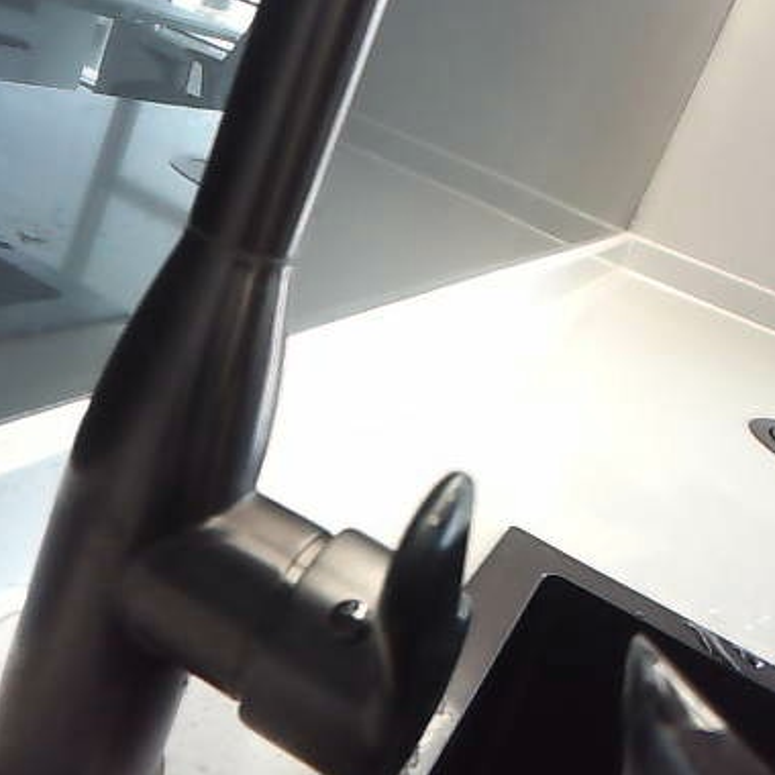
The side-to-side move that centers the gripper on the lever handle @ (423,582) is 16 millimetres right.
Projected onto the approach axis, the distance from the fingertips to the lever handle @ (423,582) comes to 22 millimetres.
